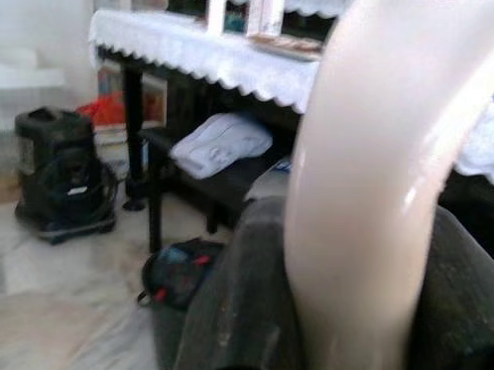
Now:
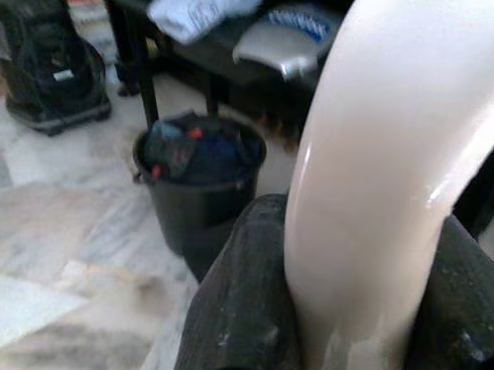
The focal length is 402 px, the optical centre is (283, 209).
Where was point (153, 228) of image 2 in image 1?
[145, 349]
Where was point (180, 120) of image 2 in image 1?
[185, 245]
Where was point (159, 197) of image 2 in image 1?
[158, 320]
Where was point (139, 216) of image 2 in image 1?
[132, 335]
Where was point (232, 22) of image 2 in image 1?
[242, 163]
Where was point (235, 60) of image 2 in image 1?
[248, 200]
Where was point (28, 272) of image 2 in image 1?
out of view
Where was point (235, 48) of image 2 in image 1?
[249, 190]
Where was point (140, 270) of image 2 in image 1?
out of view
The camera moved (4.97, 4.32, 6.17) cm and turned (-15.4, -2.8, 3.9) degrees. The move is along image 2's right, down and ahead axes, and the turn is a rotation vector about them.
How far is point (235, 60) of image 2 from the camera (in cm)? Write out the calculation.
In image 1: (248, 200)
Lens distortion: small
Corrected for the turn = (248, 200) rotated by (15.4, 2.8, -3.9) degrees = (262, 91)
Disparity in y = 91 - 60 = 31 px
Pixels from centre = 91 - 209 = -118 px
Depth = (focal length * move down - pixels from centre * move ahead) / disparity = (402 * 4.32 - (-118) * 6.17) / 31 = (1736.64 - (-728.06)) / 31 = 2464.7 / 31 = 79.5 cm
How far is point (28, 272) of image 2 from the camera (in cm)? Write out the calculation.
In image 1: out of view, so can't triangulate
Depth ≈ 93.6 cm
